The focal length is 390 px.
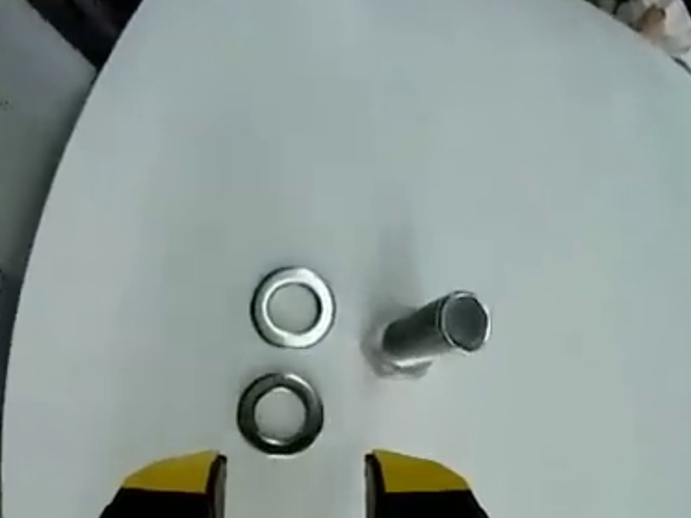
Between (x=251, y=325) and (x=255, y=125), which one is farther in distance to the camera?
(x=255, y=125)

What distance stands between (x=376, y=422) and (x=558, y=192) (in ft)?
0.57

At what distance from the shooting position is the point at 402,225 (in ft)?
0.62

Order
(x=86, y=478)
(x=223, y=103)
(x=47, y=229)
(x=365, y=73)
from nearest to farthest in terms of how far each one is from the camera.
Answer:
(x=86, y=478), (x=47, y=229), (x=223, y=103), (x=365, y=73)

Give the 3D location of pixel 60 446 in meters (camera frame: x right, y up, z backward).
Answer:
(-0.127, -0.086, -0.129)

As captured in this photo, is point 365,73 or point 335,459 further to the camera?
point 365,73

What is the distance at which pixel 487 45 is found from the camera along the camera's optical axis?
25.5 cm

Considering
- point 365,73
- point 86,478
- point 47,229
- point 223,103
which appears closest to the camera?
point 86,478

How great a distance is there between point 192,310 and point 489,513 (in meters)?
0.17

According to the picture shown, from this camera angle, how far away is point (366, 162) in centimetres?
19.9

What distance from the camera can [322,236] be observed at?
181 mm

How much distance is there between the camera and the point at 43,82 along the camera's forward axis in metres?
0.16

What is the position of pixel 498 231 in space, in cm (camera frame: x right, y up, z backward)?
(8.3, 1.5, -20.0)

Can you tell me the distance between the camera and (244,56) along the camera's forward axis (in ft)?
0.69

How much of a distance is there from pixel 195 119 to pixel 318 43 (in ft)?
0.31

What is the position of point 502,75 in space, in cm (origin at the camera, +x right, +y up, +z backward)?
(11.7, 13.1, -24.5)

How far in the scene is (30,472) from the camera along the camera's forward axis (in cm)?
12.1

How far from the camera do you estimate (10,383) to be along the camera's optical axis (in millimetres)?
132

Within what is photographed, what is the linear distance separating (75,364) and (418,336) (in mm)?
148

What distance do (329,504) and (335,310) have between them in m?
0.09

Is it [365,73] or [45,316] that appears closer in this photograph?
[45,316]

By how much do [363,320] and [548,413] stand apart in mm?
112

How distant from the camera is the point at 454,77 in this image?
234 millimetres
